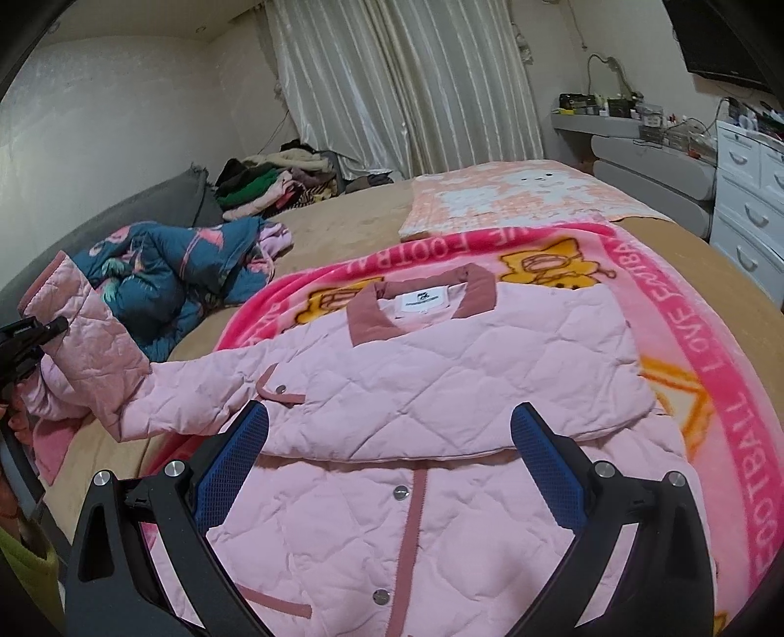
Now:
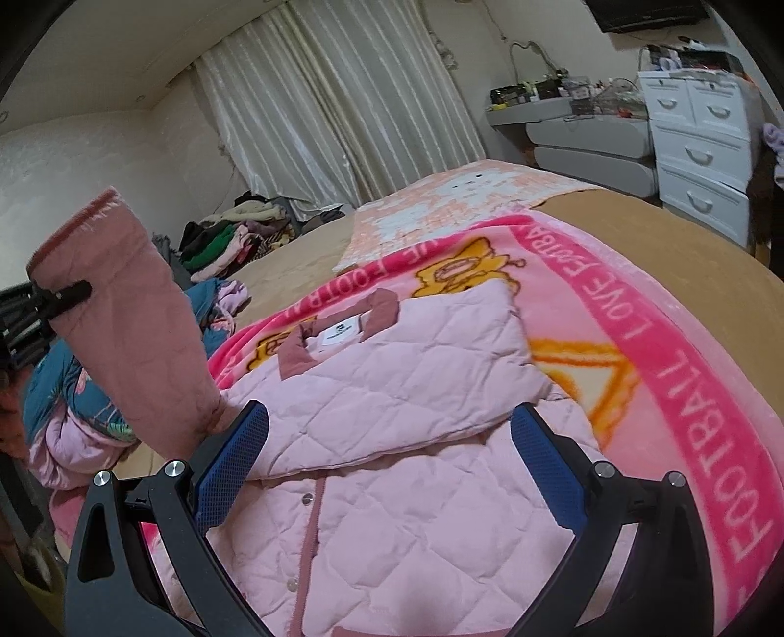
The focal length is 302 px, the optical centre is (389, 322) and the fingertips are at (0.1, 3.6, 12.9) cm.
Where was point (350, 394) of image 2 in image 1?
[462, 375]
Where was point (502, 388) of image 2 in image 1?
[626, 396]
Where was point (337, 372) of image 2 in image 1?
[443, 347]
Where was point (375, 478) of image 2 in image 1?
[493, 475]
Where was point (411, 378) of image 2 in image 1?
[535, 369]
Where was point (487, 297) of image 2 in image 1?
[604, 301]
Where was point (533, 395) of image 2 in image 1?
[648, 407]
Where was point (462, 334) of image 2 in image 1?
[587, 334]
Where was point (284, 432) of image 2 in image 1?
[375, 408]
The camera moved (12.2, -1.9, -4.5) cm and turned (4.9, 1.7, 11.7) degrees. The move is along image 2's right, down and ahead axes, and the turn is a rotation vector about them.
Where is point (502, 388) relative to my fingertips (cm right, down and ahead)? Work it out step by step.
Match in image 1: (626, 396)
Lens distortion: too large to triangulate
Estimated depth ≈ 25.4 cm
Right of the camera ≈ 10.2 cm
Down from the camera ≈ 6.0 cm
Offset = (right, down, depth) − fingertips = (10.2, 6.0, 25.4) − (0.1, 3.6, 12.9) = (10.1, 2.4, 12.5) cm
If I closed now, would that point be between the fingertips? no
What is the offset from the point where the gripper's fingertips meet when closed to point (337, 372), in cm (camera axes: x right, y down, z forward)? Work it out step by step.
Match in image 1: (443, 347)
Lens distortion: small
Without the rotation = (443, 347) rotated by (-4.9, -1.7, -11.7) degrees = (441, 362)
Shift in x = 441 − 337 = 104 px
Pixels from centre = 441 − 389 = 52 px
Depth = (focal length × move right − pixels from centre × move ahead) / shift = (302 × 12.2 − 52 × (-4.5)) / 104 = (3684.4 − (-234)) / 104 = 3918.4 / 104 = 37.7 cm
Right of the camera ≈ -6.6 cm
Down from the camera ≈ 6.4 cm
Offset = (right, down, depth) − fingertips = (-6.6, 6.4, 37.7) − (0.1, 3.6, 12.9) = (-6.7, 2.8, 24.8) cm
If I closed now, would that point be between the fingertips? no
